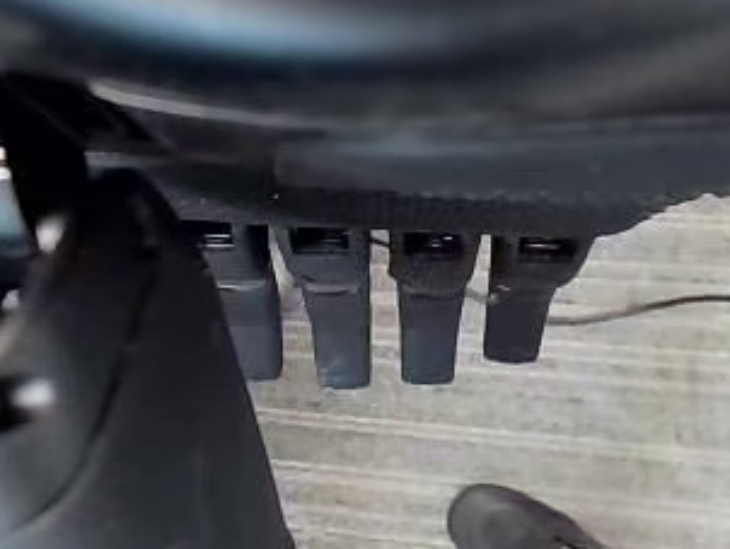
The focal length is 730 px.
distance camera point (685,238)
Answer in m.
around 0.615 meters
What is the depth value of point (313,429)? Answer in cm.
around 71.1 centimeters
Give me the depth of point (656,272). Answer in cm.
around 61.9 centimeters
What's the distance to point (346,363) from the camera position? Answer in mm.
around 187 millimeters
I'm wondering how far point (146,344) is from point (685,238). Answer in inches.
around 24.7 inches
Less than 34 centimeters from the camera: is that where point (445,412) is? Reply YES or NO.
NO
